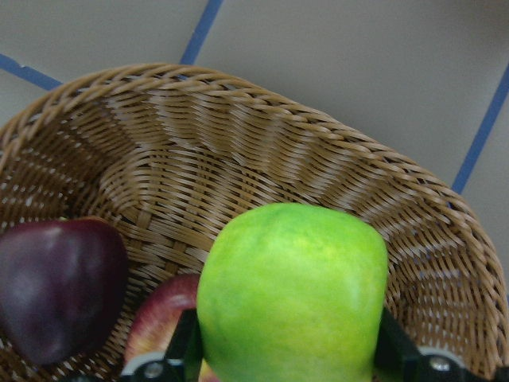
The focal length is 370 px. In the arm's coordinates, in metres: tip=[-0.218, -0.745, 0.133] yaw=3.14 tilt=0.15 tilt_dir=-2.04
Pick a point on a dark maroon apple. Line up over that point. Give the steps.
Dark maroon apple: pixel (64, 267)
Spot straight below the gripper: (284, 326)
Offset right in the picture ≈ -0.112 m
Offset up in the picture ≈ 0.021 m
Picture right, in the arm's axes = (cos(yaw), sin(yaw)) = (cos(3.14), sin(3.14)) = (-1.000, 0.002)
Picture up, in the arm's axes = (-sin(yaw), cos(yaw)) = (-0.002, -1.000)
Move = offset right × picture right + offset up × picture up = -0.112 × (-1.000, 0.002) + 0.021 × (-0.002, -1.000) = (0.112, -0.021) m
New position = tip + move = (-0.218, -0.745) + (0.112, -0.021) = (-0.106, -0.766) m
Length of the move = √(0.112² + (-0.021)²) = 0.114 m
Lined up before the move (within 0.02 m)? 0.114 ≥ 0.02, so no
